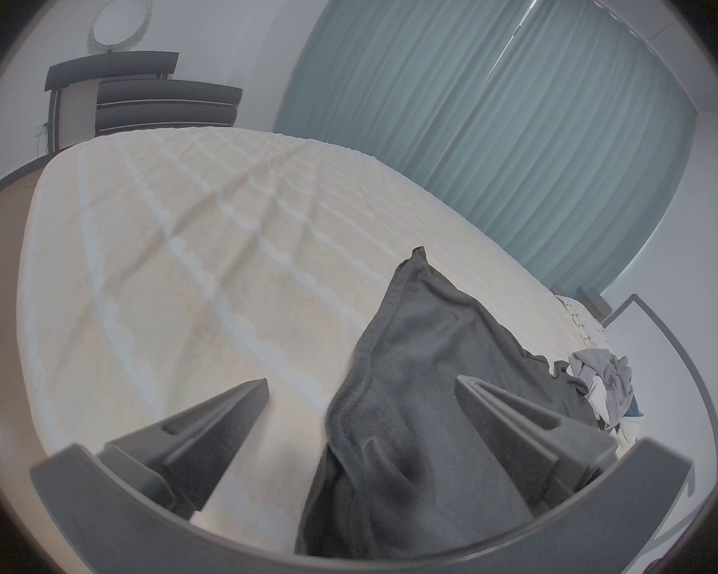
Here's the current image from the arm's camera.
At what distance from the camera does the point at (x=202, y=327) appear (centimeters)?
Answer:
Maybe 11.5 cm.
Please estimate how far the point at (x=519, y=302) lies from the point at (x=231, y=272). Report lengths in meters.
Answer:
Roughly 0.627 m.
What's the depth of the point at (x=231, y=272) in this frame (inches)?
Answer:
The camera is 6.0 in from the point at (x=231, y=272).
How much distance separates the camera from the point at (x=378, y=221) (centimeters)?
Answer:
The camera is 36.4 cm from the point at (x=378, y=221).
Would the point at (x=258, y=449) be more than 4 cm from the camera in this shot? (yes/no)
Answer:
yes
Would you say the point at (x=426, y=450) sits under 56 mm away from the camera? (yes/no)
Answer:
no
